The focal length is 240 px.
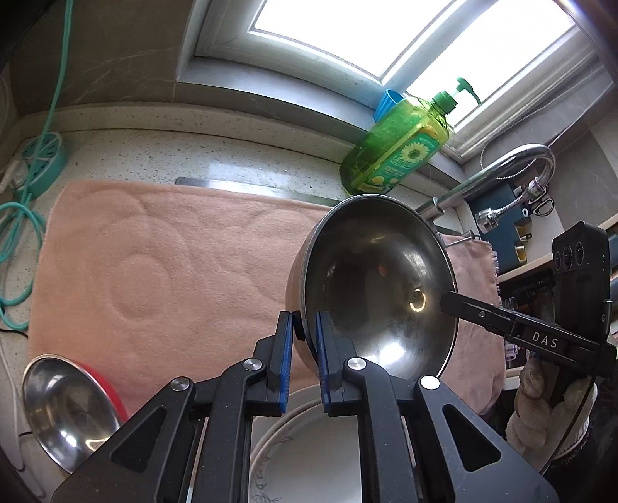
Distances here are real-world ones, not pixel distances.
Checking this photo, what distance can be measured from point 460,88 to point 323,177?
282 millimetres

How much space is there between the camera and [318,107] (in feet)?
1.114

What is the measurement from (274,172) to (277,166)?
1.6 centimetres

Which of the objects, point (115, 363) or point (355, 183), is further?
point (355, 183)

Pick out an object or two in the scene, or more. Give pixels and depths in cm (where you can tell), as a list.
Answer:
- smaller steel bowl [66, 406]
- large steel bowl [379, 286]: 18.4 cm

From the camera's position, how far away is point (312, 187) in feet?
1.251

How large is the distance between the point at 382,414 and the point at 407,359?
13.1 centimetres

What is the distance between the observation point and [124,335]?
0.534 feet

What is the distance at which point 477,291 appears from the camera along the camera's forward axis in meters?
0.468

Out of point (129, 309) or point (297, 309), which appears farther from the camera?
point (129, 309)

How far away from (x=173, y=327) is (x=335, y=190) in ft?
1.090

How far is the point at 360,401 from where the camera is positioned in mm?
65

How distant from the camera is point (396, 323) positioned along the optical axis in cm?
17.9

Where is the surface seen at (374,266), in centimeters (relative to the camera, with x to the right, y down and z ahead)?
(5.6, 0.7, 18.5)

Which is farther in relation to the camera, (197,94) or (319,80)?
(319,80)

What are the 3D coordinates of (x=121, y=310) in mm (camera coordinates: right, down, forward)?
(-171, 50, 169)

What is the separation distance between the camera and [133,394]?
0.479ft

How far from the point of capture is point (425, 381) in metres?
0.065
